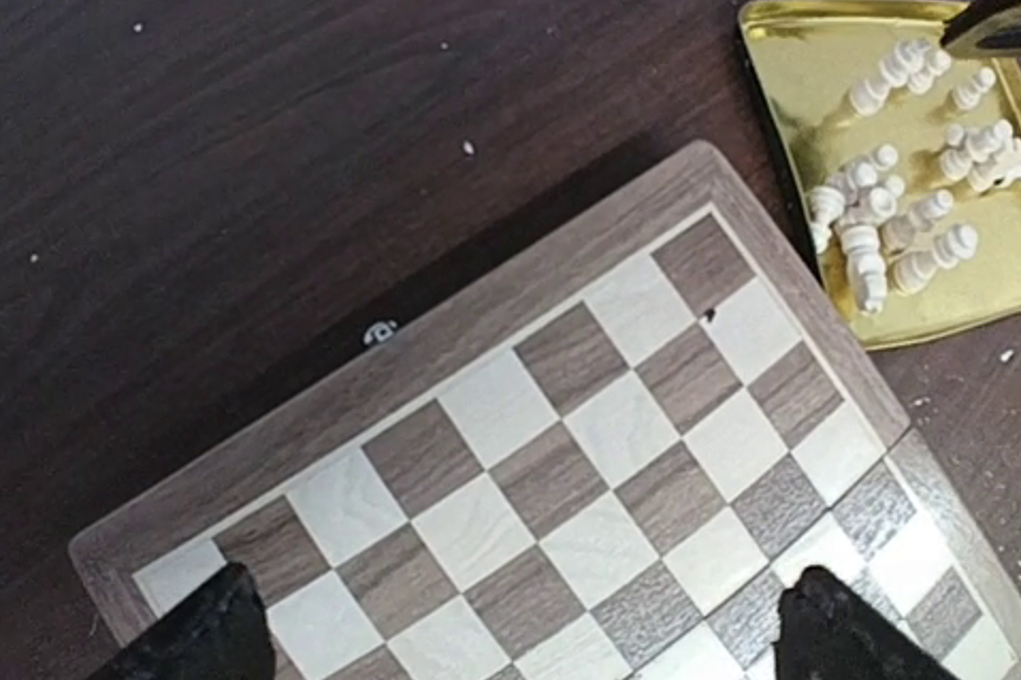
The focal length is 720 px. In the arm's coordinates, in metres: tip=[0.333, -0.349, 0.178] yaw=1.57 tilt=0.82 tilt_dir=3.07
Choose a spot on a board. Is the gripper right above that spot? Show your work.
Board: pixel (544, 512)
Going straight down, the gripper lands at: (490, 562)
Gap right in the image ≈ 0.017 m
Gap up in the image ≈ 0.017 m
Image right, in the arm's axes = (cos(yaw), sin(yaw)) = (cos(1.57), sin(1.57)) = (0.001, 1.000)
Image up, in the arm's axes = (-sin(yaw), cos(yaw)) = (-1.000, 0.001)
Move = gap right × image right + gap up × image up = 0.017 × (0.001, 1.000) + 0.017 × (-1.000, 0.001) = (-0.017, 0.017) m
New position = tip + move = (0.333, -0.349) + (-0.017, 0.017) = (0.316, -0.332) m
Distance to move = √((-0.017)² + 0.017²) = 0.024 m
Lined up (within 0.02 m)? 0.024 ≥ 0.02, so no
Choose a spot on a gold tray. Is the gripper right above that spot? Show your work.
Gold tray: pixel (819, 43)
Going straight down, the gripper lands at: (490, 562)
Gap right in the image ≈ 0.161 m
Gap up in the image ≈ 0.236 m
Image right, in the arm's axes = (cos(yaw), sin(yaw)) = (cos(1.57), sin(1.57)) = (0.001, 1.000)
Image up, in the arm's axes = (-sin(yaw), cos(yaw)) = (-1.000, 0.001)
Move = gap right × image right + gap up × image up = 0.161 × (0.001, 1.000) + 0.236 × (-1.000, 0.001) = (-0.236, 0.161) m
New position = tip + move = (0.333, -0.349) + (-0.236, 0.161) = (0.097, -0.188) m
Distance to move = √((-0.236)² + 0.161²) = 0.286 m
Lined up (within 0.02 m)? 0.286 ≥ 0.02, so no
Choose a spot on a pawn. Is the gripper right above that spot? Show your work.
Pawn: pixel (970, 92)
Going straight down, the gripper lands at: (490, 562)
Gap right in the image ≈ 0.248 m
Gap up in the image ≈ 0.213 m
Image right, in the arm's axes = (cos(yaw), sin(yaw)) = (cos(1.57), sin(1.57)) = (0.001, 1.000)
Image up, in the arm's axes = (-sin(yaw), cos(yaw)) = (-1.000, 0.001)
Move = gap right × image right + gap up × image up = 0.248 × (0.001, 1.000) + 0.213 × (-1.000, 0.001) = (-0.213, 0.248) m
New position = tip + move = (0.333, -0.349) + (-0.213, 0.248) = (0.120, -0.101) m
Distance to move = √((-0.213)² + 0.248²) = 0.327 m
Lined up (within 0.02 m)? 0.327 ≥ 0.02, so no
